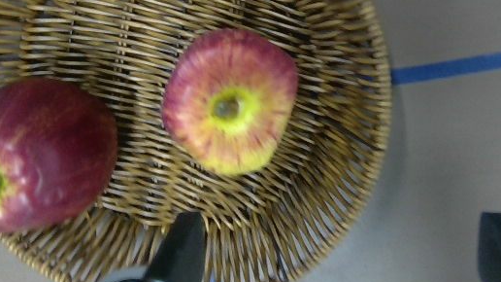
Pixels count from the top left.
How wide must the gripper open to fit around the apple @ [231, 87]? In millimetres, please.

Approximately 61mm.

